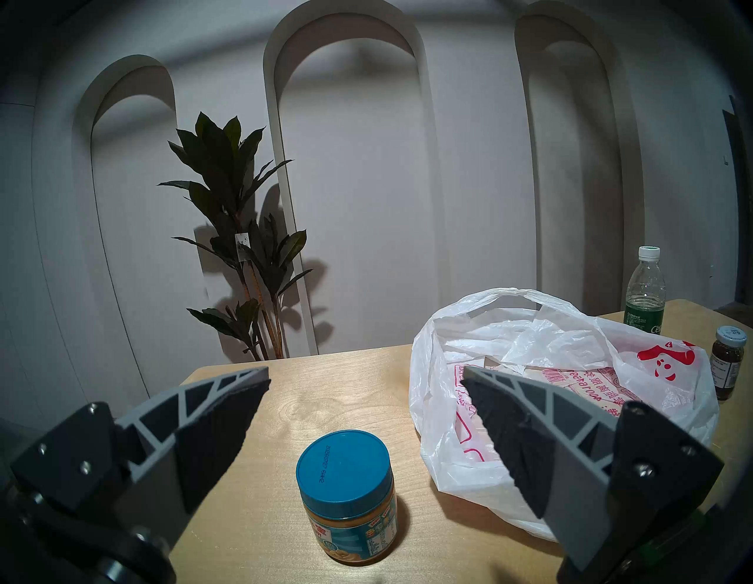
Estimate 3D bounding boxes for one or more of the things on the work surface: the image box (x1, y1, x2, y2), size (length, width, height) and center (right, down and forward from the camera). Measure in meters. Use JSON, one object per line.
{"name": "peanut butter jar", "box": [296, 430, 398, 565], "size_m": [0.068, 0.067, 0.089], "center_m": [-0.019, 0.175, 0.218]}

